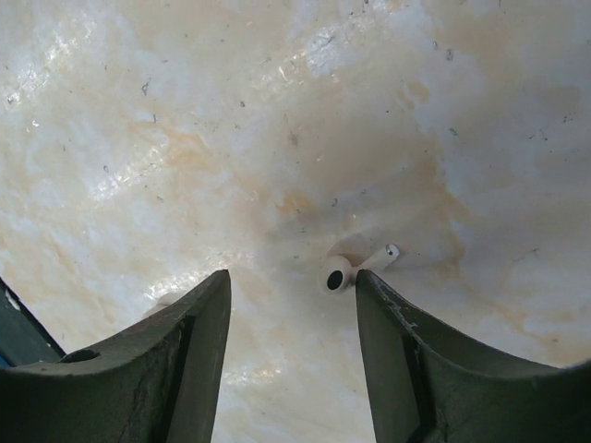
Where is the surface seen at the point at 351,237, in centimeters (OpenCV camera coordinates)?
(2.1, 0.6, 15.1)

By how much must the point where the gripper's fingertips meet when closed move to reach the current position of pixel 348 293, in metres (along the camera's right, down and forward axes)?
(0.022, 0.008, 0.014)

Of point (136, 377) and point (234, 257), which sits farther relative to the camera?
point (234, 257)

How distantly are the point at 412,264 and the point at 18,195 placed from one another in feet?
0.65

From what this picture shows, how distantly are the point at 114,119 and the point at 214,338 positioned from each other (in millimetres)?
102

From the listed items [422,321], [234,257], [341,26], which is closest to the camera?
[422,321]

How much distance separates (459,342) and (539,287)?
2.86 inches

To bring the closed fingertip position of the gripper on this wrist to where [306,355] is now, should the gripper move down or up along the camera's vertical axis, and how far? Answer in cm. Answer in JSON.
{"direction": "down", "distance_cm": 4.2}

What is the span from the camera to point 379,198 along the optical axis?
0.14 meters

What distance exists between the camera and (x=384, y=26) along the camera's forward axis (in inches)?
4.55

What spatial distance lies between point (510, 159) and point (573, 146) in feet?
0.06

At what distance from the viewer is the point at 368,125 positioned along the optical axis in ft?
0.43

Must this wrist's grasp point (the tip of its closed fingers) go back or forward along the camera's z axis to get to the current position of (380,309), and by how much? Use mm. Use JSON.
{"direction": "back", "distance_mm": 44}

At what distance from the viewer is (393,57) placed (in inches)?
4.66

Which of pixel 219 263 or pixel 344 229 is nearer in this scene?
pixel 344 229

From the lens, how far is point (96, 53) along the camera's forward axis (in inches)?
6.02

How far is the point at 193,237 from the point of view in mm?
179

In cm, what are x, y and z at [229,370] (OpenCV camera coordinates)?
(-3.5, 7.9, 21.3)

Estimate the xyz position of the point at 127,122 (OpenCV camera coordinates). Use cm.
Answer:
(-6.8, -4.0, 16.3)

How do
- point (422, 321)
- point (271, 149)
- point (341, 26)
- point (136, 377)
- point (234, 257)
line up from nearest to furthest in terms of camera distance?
point (136, 377)
point (422, 321)
point (341, 26)
point (271, 149)
point (234, 257)

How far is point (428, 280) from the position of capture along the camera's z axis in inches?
5.82

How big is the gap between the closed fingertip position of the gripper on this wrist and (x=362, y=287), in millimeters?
27

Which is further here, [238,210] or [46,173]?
[46,173]

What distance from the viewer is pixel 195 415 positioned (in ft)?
0.32

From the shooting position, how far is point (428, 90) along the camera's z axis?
11.9 cm

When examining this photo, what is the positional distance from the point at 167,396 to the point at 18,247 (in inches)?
7.91

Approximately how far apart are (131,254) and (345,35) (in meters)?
0.14
